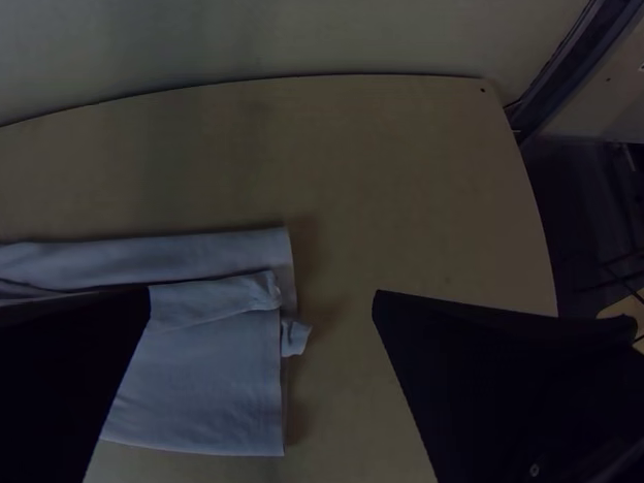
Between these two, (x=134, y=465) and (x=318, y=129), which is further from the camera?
(x=318, y=129)

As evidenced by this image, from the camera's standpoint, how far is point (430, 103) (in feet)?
1.259

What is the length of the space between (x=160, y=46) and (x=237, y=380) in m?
0.342

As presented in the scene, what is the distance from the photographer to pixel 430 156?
1.193 feet

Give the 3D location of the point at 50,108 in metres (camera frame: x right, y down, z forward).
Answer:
(-0.355, -0.172, 0.342)

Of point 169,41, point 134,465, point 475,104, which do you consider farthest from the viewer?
point 475,104

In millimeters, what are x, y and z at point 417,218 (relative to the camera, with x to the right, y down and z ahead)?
(95, -22, 344)

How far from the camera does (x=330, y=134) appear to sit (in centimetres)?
35.8

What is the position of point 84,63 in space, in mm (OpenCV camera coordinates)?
(-261, -199, 294)

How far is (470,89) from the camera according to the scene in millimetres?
398

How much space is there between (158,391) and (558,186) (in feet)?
2.815

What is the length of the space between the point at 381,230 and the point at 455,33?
250 millimetres

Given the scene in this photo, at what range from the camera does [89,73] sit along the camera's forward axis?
12.27 inches

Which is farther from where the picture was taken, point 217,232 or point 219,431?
point 217,232

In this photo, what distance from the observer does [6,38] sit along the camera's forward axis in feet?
0.710

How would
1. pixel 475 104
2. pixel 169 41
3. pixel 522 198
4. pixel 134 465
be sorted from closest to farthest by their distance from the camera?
pixel 134 465 → pixel 169 41 → pixel 522 198 → pixel 475 104

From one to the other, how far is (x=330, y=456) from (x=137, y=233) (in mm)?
279

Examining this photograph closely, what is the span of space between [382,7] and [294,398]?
38.5 cm

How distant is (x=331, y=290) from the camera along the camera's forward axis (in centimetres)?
31.7

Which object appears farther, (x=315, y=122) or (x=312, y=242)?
(x=315, y=122)

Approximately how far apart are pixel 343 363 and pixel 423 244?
0.135 metres

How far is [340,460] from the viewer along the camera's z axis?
279 millimetres

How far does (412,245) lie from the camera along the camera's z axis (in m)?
0.336
